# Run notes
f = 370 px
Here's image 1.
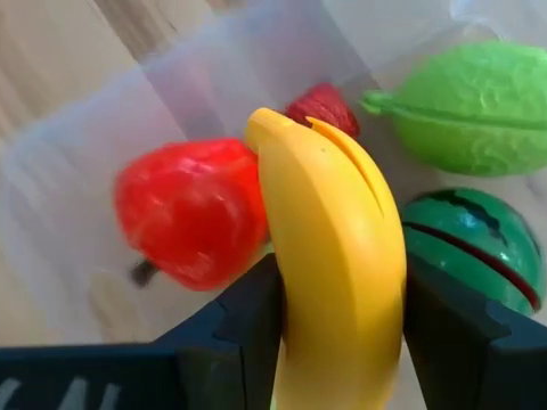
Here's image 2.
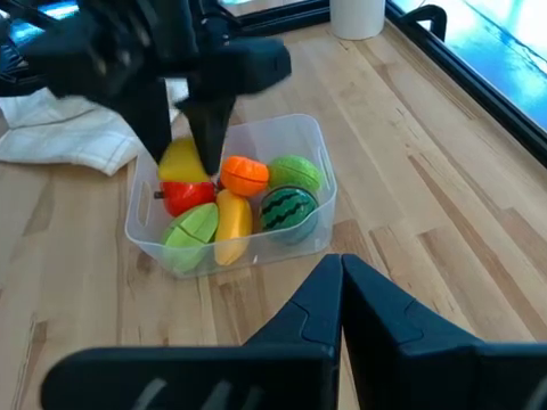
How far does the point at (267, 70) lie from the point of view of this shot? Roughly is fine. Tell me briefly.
About 27 cm from the camera.
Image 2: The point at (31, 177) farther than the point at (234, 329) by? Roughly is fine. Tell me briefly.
Roughly 19 cm farther from the camera.
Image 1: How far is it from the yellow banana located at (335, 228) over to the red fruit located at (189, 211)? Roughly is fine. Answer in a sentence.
That's roughly 6 cm.
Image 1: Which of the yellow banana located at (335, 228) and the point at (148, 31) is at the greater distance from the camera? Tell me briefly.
Farther: the point at (148, 31)
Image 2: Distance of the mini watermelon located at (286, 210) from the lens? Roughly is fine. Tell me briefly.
About 37 cm.
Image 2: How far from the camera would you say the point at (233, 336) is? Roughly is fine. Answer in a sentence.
Its depth is about 35 cm.
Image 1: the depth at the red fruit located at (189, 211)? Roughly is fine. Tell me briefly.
12 cm or so.
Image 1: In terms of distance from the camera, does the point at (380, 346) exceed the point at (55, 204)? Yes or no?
No.
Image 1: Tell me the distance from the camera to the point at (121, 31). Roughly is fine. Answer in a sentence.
The point at (121, 31) sits about 18 cm away.
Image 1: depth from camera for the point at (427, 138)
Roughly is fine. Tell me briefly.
13 cm, roughly.
